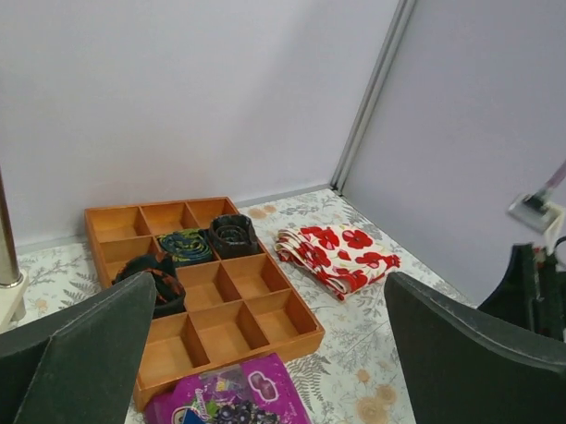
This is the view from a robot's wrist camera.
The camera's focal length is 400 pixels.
fingertip-to-purple bag located at 241,397 lateral offset (inches; positive means right): -1.4
side offset from the gripper to the orange-brown compartment tray located at 247,319 (inches; count right as positive): -1.6
forward TCP travel left to the purple bag located at 241,397 (inches): 2.0
